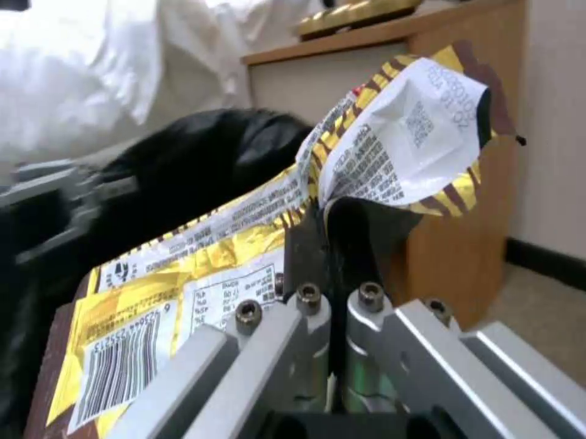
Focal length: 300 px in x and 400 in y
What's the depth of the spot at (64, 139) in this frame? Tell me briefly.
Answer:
The depth is 0.491 m.
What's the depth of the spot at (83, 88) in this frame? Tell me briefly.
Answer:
The depth is 0.495 m.
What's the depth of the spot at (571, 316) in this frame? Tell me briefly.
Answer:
The depth is 0.560 m.
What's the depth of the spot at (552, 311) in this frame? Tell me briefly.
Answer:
The depth is 0.575 m.
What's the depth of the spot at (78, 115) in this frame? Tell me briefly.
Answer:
The depth is 0.495 m.
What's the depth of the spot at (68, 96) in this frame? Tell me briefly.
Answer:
The depth is 0.488 m.
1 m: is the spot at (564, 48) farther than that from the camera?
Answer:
No
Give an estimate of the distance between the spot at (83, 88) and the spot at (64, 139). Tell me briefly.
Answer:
Roughly 0.071 m.
